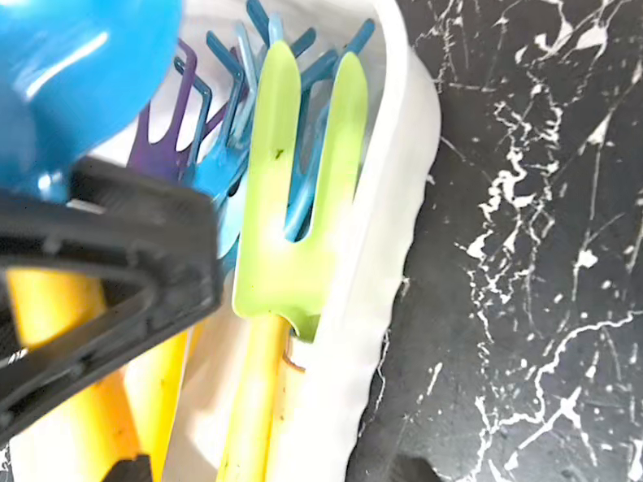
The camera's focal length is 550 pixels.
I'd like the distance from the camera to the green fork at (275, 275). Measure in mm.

about 201 millimeters

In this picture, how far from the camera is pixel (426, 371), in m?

about 0.226 meters

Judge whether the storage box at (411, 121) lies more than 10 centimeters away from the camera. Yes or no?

yes

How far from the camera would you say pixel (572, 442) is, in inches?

about 7.8 inches

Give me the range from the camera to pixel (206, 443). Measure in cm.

about 28.2 centimeters

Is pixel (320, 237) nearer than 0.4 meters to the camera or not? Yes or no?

yes

